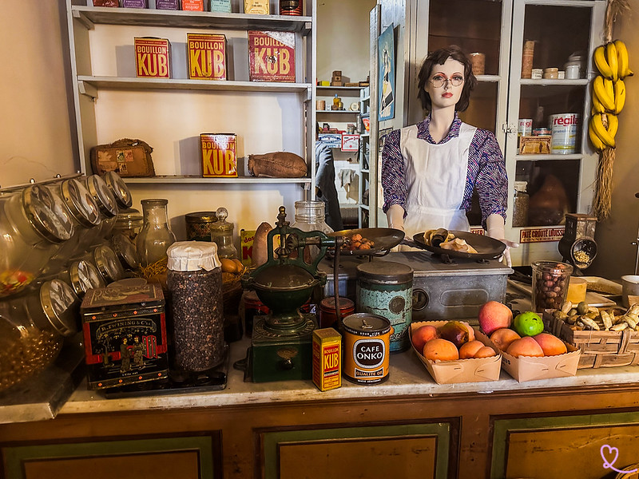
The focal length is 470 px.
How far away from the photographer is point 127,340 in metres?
1.06

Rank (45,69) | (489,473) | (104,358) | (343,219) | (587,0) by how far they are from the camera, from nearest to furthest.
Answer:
(104,358) → (489,473) → (45,69) → (587,0) → (343,219)

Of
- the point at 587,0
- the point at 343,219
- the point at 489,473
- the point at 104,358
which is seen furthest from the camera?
the point at 343,219

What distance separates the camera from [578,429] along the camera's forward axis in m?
1.25

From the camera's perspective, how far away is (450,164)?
2.46 m

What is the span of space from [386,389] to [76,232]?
924 millimetres

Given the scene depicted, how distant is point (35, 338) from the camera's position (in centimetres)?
106

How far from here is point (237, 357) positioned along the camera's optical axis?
1.29 meters

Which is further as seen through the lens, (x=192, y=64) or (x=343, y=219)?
(x=343, y=219)

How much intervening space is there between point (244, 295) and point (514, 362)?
2.62 feet

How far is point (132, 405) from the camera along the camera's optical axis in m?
1.08

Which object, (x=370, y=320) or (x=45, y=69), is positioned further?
(x=45, y=69)

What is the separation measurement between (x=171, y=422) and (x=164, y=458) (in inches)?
3.8

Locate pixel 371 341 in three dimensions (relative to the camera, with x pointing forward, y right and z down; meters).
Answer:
(1.11, 0.12, 0.24)

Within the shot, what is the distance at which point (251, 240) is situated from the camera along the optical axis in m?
2.36

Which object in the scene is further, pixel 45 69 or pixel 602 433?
pixel 45 69

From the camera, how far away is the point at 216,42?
2.20 metres

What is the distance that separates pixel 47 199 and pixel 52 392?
17.6 inches

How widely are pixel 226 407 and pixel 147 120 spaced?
1810 millimetres

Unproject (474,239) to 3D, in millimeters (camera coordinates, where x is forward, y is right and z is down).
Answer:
(1745, 577, 1)

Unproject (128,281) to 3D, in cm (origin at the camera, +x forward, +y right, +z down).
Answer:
(121, -49, 11)

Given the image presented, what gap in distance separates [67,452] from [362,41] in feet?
20.9

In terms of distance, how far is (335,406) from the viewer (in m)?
1.15
